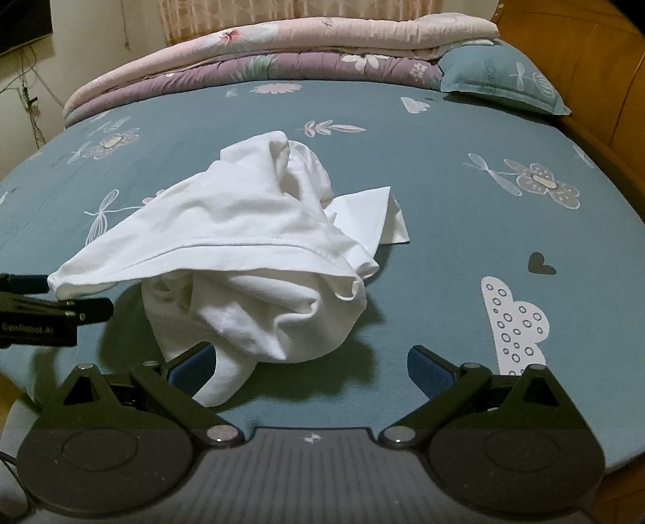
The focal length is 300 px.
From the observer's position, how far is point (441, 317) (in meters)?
0.23

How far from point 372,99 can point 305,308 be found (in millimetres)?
675

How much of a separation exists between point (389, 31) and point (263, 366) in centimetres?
99.4

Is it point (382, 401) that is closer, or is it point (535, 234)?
point (382, 401)

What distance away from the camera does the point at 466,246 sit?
284 mm

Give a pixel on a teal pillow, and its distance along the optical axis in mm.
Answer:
(500, 76), 586 mm

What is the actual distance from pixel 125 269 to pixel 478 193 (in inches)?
15.89

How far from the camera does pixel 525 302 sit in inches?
9.08

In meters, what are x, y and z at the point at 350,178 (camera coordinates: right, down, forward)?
(0.052, -0.127, 0.374)

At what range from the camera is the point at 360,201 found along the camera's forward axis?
275mm

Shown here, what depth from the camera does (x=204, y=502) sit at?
0.04 meters

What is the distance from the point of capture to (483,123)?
0.56 m

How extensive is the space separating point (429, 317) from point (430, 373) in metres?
0.14

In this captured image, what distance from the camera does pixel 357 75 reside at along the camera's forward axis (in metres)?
0.78

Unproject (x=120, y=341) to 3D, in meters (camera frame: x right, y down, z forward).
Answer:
(-0.169, 0.058, 0.224)

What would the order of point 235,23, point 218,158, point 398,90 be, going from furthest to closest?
point 235,23 > point 398,90 > point 218,158

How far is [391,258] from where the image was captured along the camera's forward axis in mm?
275

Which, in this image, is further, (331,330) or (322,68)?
(322,68)
